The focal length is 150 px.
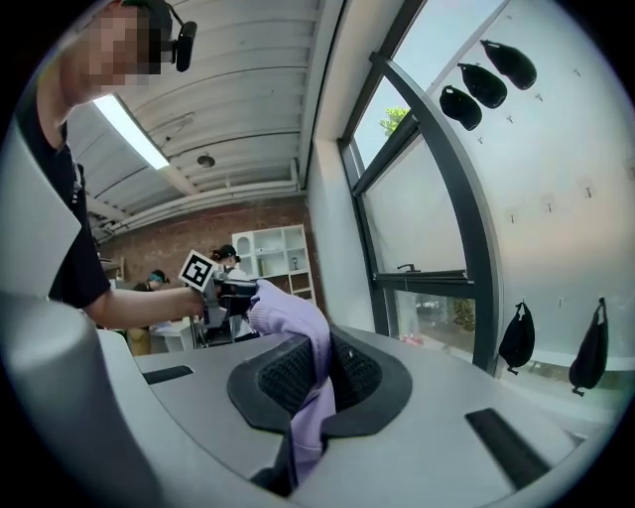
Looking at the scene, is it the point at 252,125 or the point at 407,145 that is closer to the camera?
the point at 407,145

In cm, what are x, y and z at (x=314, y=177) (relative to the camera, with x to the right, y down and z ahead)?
(-13.3, -95.1, 173.0)

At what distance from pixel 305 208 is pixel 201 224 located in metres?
1.791

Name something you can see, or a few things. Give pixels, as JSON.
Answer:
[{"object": "lilac cloth", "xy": [319, 360]}]

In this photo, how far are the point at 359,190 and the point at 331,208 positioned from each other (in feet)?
0.964

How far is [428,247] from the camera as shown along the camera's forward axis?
70.4 cm

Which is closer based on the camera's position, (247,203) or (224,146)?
(224,146)

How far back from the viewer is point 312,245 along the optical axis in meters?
2.395

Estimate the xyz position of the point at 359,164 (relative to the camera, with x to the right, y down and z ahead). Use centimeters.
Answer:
(34.2, -88.5, 132.8)

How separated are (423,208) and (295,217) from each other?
1.987 m

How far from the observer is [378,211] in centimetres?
111.4

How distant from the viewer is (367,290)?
1293mm

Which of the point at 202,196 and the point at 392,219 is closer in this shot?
the point at 392,219

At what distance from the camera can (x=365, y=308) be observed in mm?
1275

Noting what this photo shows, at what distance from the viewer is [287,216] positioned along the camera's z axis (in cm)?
234.7

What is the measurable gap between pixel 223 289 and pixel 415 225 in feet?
2.990

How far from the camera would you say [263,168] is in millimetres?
2010

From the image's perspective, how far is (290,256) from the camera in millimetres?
2070
